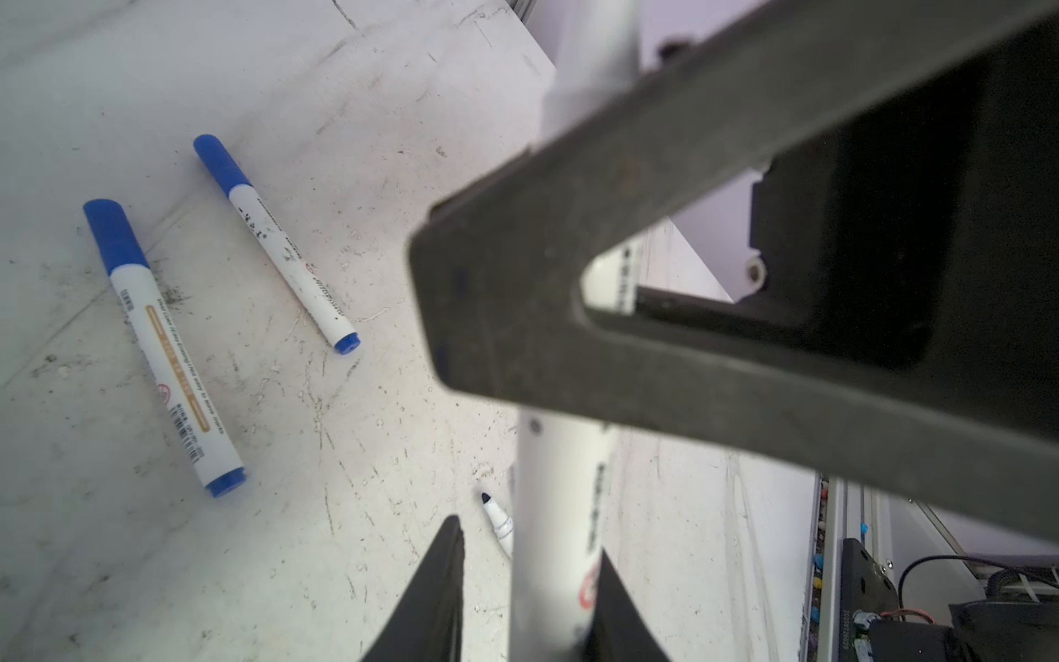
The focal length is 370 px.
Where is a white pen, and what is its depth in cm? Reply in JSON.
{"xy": [336, 327], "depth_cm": 20.0}
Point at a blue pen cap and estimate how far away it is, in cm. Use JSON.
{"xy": [112, 230], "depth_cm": 16.9}
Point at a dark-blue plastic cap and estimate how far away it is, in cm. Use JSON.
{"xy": [233, 479], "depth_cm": 15.7}
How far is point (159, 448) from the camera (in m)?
0.157
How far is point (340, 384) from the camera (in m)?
0.203
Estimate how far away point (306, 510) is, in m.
0.174
